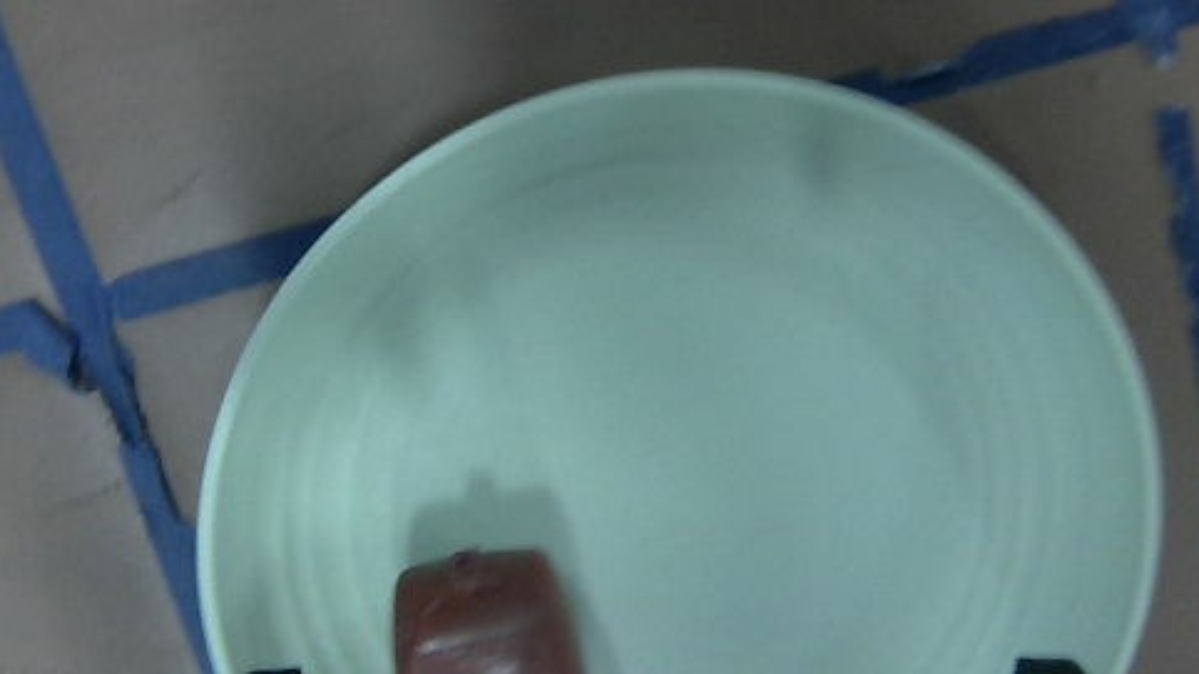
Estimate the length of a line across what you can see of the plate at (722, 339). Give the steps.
True span ≈ 19.3 cm
Opposite edges: (207, 472), (1157, 472)
Span in pixels = 1157 - 207 = 950 px
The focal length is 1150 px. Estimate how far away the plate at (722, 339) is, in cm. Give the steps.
Distance from the camera = focal length · true span / span in pixels = 1150 · 19.3 / 950 = 23.4 cm
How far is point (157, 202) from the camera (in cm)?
23.5
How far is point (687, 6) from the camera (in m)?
0.24
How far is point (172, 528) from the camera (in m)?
0.25
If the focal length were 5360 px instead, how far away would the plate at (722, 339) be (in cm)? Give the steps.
Distance from the camera = focal length · true span / span in pixels = 5360 · 19.3 / 950 = 108.9 cm
